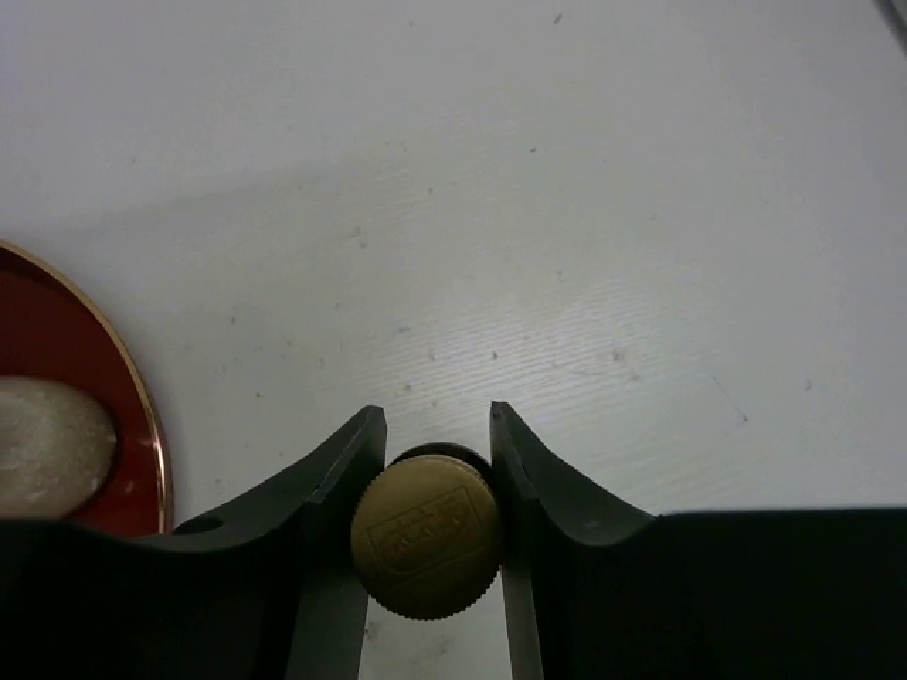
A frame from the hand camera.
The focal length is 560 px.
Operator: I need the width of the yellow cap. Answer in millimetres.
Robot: 26 millimetres
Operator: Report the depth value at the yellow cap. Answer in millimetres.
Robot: 97 millimetres
